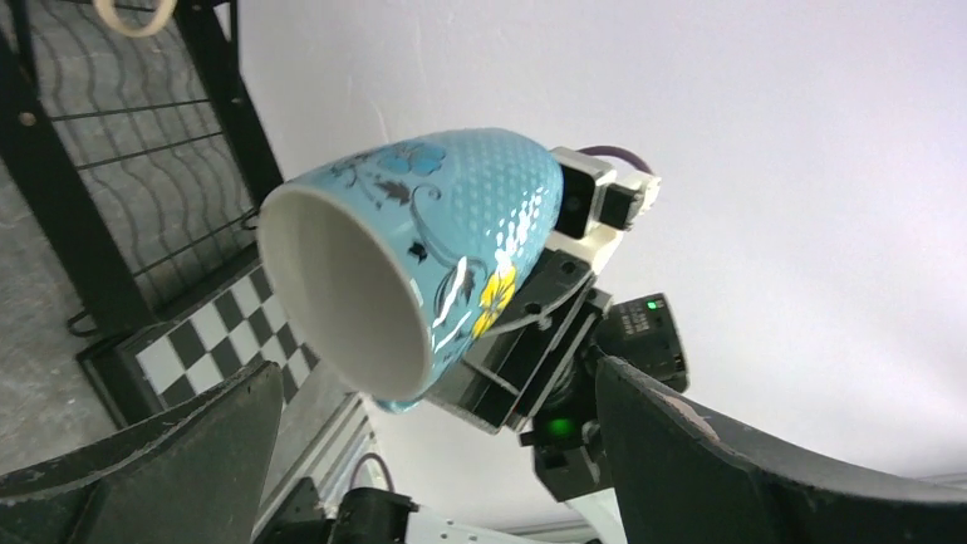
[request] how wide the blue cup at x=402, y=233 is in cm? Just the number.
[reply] 7.0
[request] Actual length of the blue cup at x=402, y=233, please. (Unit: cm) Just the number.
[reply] 10.8
